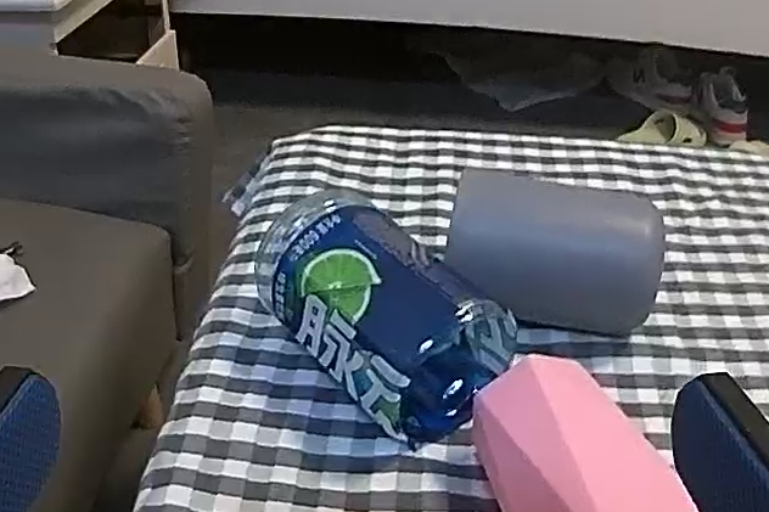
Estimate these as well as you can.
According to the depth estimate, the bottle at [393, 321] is 28.3 cm from the camera.
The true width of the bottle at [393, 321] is 6.5 cm.
